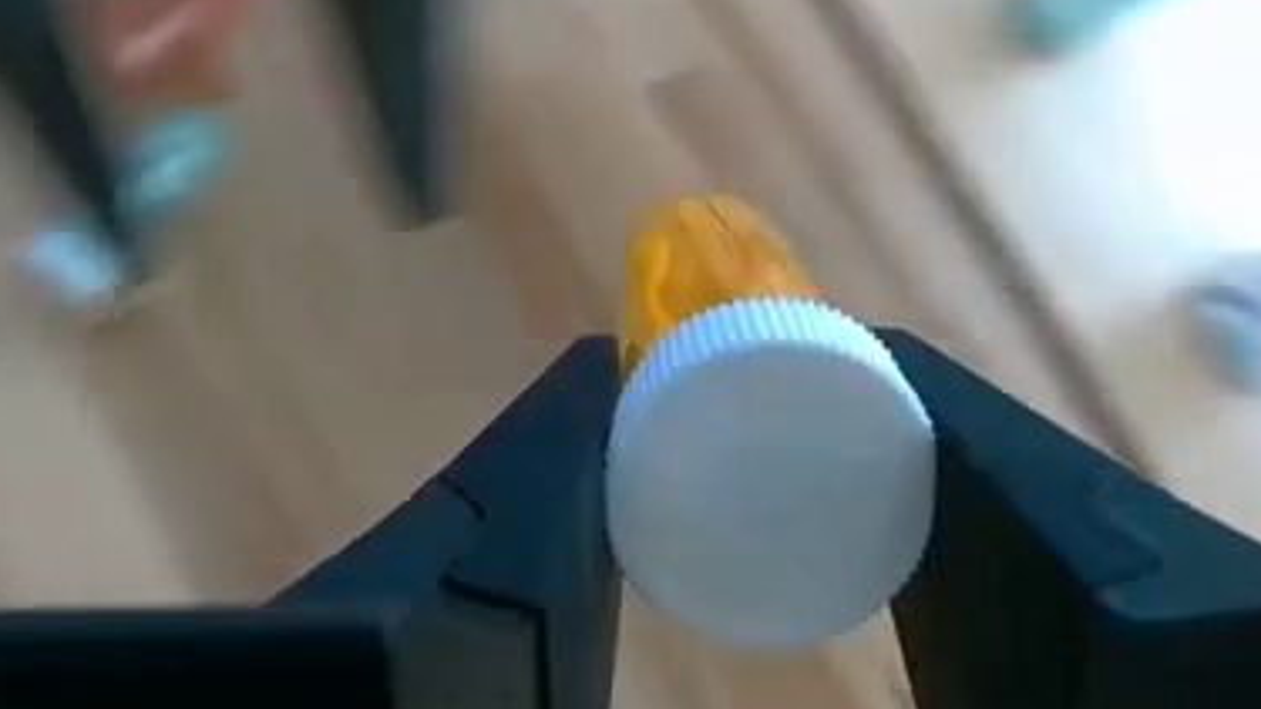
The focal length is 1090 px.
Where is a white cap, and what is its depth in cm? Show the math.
Pixel: (771, 472)
Endpoints: (770, 300), (770, 646)
Span in pixels = 646 - 300 = 346 px
Real span ~ 2.7 cm
Distance = focal length * real span / span in pixels = 1090 * 2.7 / 346 = 8.5 cm
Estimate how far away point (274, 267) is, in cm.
35.4
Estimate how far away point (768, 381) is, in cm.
8.1
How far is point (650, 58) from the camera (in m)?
0.432
